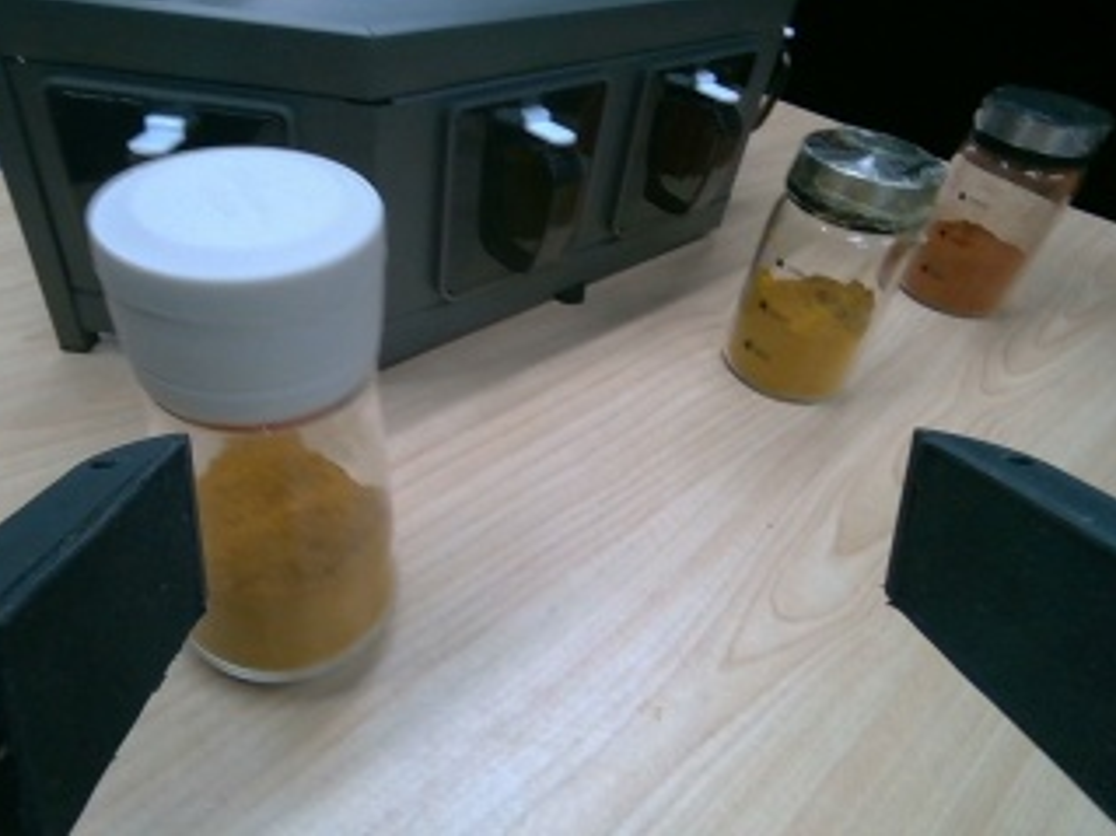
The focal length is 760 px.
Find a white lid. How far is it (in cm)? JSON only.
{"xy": [236, 232], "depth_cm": 14.4}
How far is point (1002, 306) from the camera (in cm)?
43.0
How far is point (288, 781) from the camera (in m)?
0.201
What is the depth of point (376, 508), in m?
0.202
